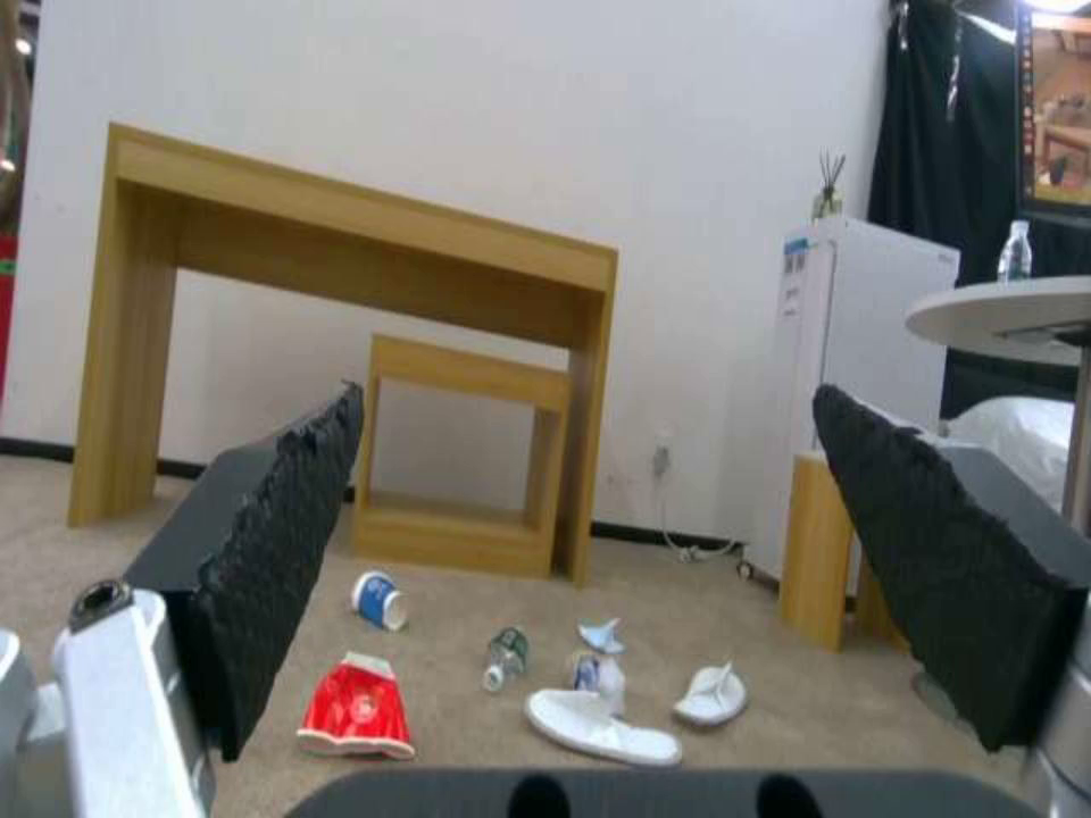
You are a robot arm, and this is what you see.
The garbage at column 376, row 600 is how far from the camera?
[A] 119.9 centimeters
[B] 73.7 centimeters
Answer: [A] 119.9 centimeters
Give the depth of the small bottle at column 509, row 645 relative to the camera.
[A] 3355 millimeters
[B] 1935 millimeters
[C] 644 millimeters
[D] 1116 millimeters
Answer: [D] 1116 millimeters
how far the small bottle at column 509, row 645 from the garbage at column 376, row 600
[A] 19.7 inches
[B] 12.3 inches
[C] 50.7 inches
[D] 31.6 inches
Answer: [B] 12.3 inches
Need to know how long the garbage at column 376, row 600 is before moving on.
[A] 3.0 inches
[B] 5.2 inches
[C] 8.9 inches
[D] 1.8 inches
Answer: [B] 5.2 inches
